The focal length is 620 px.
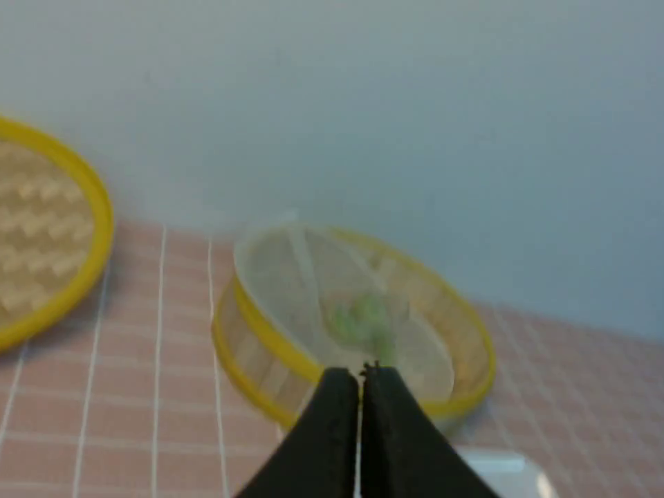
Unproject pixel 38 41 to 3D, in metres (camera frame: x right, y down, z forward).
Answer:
(-0.245, -0.173, 0.533)

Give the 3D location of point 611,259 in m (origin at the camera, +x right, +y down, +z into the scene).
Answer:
(0.367, 0.014, 0.814)

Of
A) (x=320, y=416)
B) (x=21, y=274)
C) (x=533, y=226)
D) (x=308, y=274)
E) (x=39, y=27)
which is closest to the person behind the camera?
(x=320, y=416)

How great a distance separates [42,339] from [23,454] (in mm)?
102

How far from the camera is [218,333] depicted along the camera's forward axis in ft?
1.771

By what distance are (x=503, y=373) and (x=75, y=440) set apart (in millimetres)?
459

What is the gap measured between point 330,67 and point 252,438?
1.116 ft

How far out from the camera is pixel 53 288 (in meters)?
0.467

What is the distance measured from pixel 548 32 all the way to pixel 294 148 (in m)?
0.271

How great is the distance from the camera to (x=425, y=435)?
0.287 ft

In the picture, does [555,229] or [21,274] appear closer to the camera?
[21,274]

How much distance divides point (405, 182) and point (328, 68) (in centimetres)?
15.9

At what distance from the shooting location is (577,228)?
0.770 meters

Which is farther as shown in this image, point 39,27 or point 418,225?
point 418,225

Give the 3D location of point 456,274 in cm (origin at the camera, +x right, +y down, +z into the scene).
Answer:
(15.7, 3.2, 78.4)

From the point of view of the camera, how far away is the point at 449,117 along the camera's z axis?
64.4cm

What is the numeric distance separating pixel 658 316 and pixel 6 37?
88.1 cm

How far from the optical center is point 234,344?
0.514m

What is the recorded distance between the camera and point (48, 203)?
0.519 m

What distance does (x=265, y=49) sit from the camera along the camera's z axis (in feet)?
1.868

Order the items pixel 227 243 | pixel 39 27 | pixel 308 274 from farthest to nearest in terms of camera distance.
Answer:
pixel 227 243 > pixel 308 274 > pixel 39 27

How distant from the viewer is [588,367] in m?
0.793

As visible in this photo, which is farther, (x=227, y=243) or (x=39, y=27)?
(x=227, y=243)
